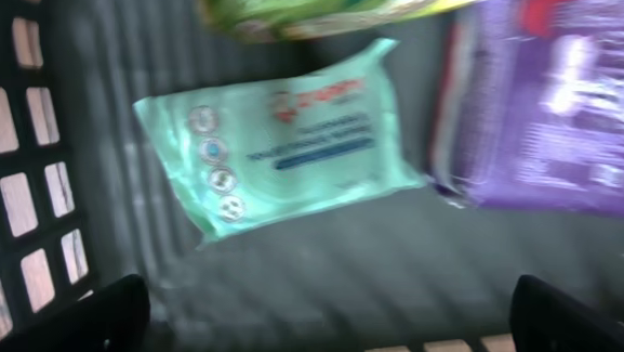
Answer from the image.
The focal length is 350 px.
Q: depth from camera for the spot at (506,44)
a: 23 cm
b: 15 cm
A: b
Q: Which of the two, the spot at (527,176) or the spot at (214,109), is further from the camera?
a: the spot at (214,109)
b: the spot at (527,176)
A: a
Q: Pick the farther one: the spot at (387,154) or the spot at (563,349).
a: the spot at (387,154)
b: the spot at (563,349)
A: a
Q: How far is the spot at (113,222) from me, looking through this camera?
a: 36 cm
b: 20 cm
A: b
